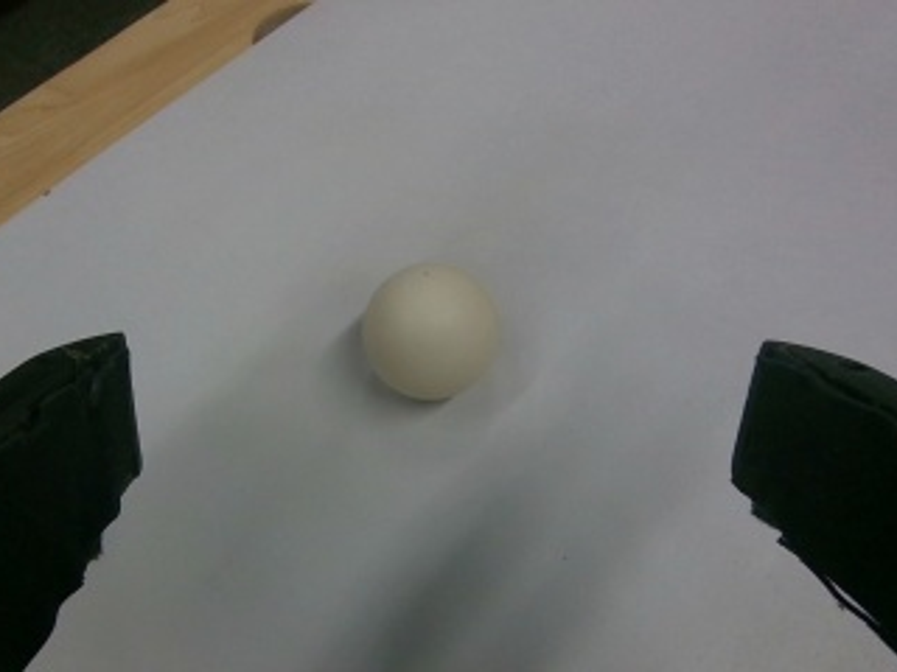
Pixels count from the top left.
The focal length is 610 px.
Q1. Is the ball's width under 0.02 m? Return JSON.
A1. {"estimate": false}

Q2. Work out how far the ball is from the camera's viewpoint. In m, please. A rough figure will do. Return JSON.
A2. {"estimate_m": 0.17}

